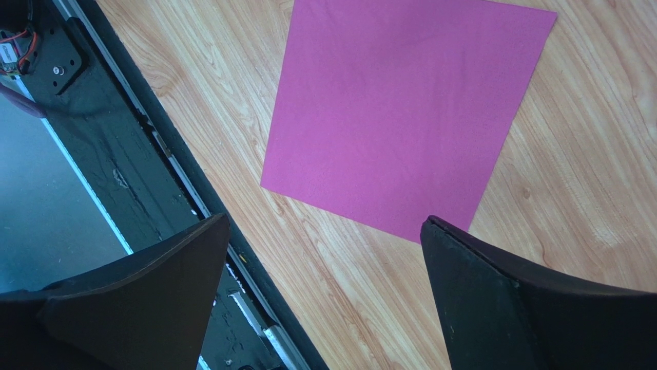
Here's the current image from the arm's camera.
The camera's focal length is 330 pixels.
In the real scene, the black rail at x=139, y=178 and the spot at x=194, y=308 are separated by 0.33 meters, point to point.
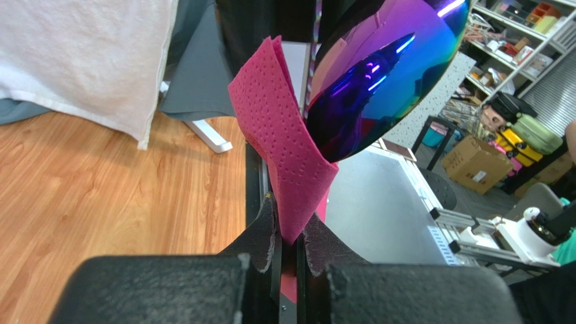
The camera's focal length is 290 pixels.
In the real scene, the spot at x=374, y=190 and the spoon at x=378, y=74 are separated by 0.75 meters, point to point.
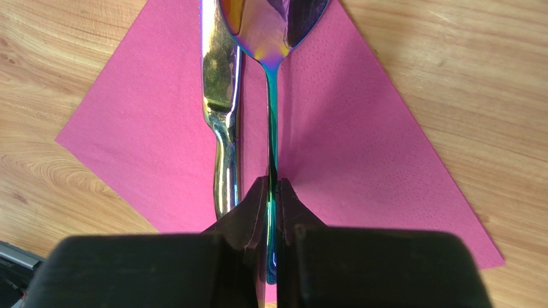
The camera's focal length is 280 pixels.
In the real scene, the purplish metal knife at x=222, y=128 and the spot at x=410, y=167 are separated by 0.09 meters, point to point.
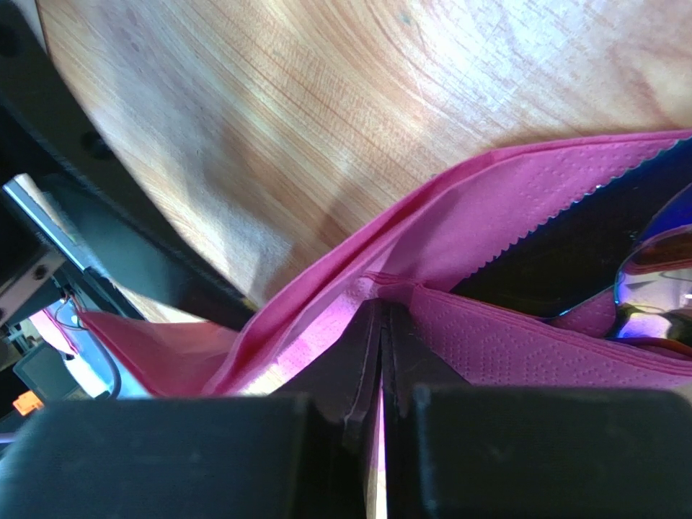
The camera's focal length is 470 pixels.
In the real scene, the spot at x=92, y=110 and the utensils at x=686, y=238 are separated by 0.24 meters, point to point.
